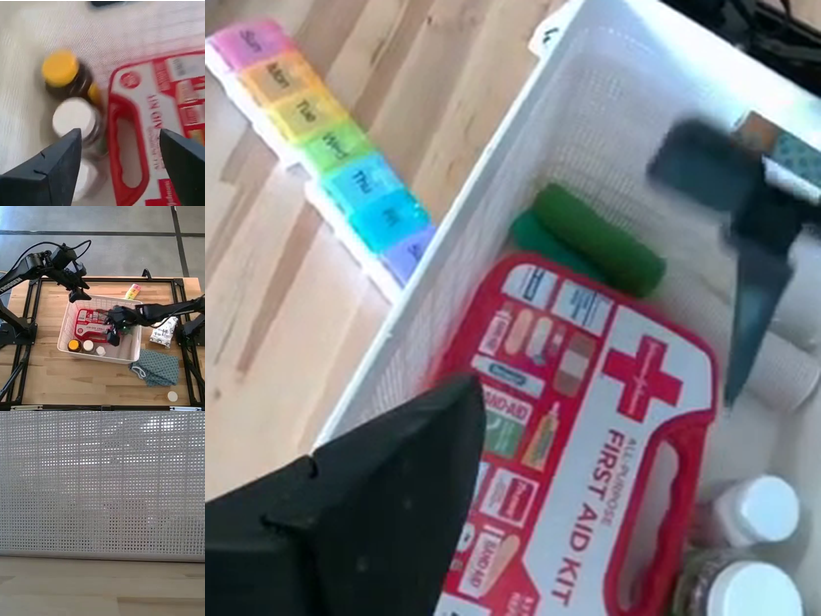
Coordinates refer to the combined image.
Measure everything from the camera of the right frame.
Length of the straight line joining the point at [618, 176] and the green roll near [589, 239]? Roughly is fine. Estimated: 5 centimeters.
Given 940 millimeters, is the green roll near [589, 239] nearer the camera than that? Yep.
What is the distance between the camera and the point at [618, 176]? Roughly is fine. Around 39 centimeters.
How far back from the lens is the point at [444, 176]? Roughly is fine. I'd estimate 51 centimeters.
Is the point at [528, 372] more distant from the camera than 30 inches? Nope.
